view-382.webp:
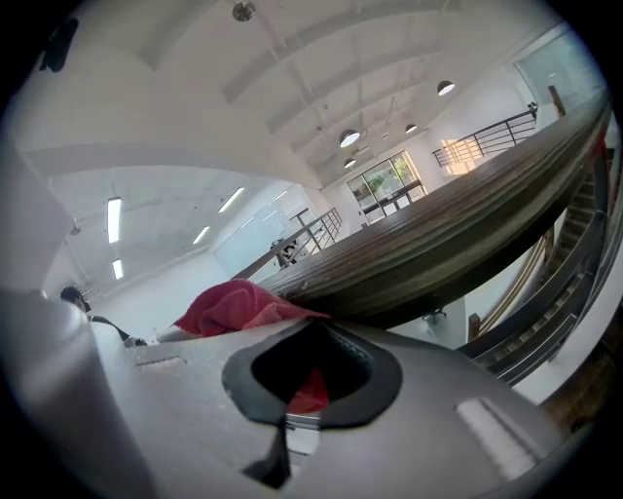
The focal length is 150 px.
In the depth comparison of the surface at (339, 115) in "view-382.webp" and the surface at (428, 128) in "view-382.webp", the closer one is the surface at (339, 115) in "view-382.webp".
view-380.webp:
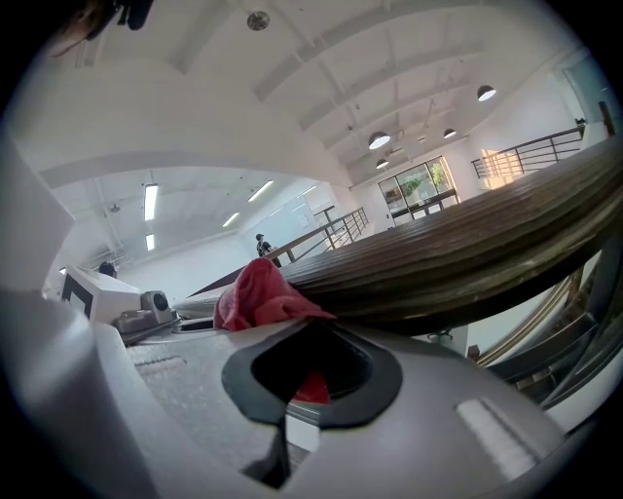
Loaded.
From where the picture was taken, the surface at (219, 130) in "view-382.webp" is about 1.36 m away.
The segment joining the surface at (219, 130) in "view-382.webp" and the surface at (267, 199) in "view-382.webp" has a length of 3.47 m.
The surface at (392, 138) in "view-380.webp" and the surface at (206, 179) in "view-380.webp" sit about 6.71 m from each other.
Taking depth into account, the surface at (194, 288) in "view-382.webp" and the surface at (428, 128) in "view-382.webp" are 12.25 m apart.
